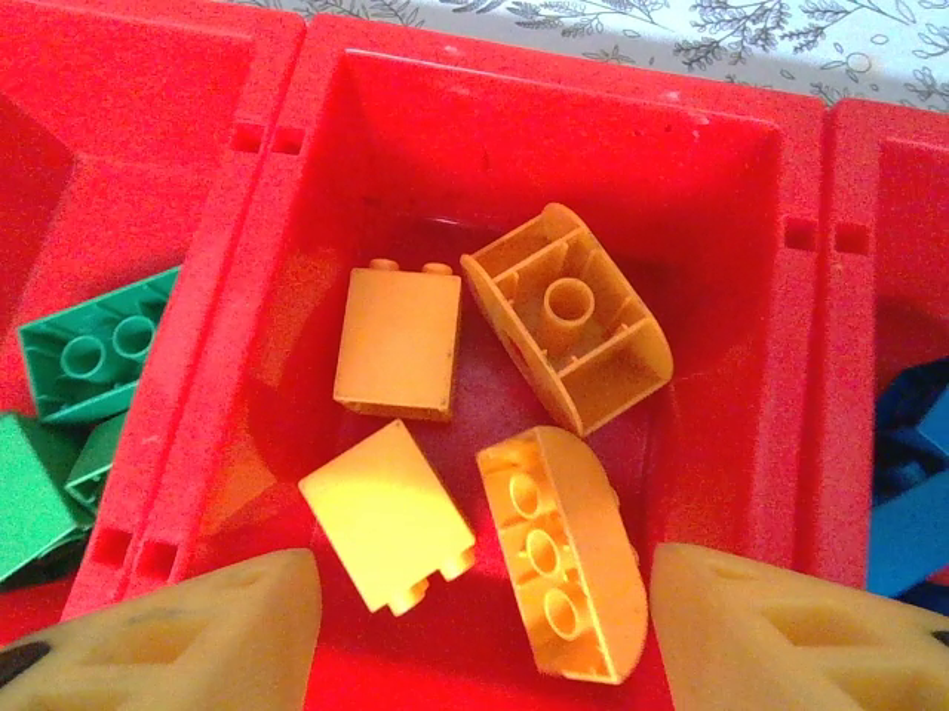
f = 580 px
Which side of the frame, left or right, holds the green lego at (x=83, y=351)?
left
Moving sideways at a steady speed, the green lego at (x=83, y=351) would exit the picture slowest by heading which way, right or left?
right
